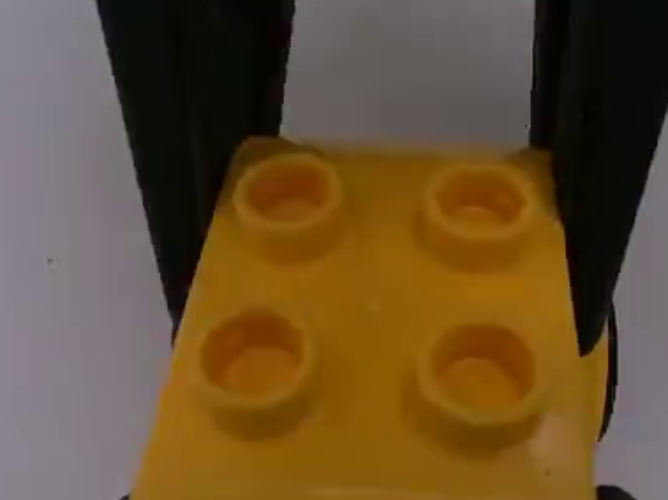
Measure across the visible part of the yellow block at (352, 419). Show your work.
Real size ≈ 3.5 cm
Edge pixels: (159, 417), (598, 422)
Apparent size = √((598 − 159)² + (422 − 417)²) = 439 px
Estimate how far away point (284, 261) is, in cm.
6.3
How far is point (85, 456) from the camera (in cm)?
11.0
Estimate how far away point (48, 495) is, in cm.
10.6
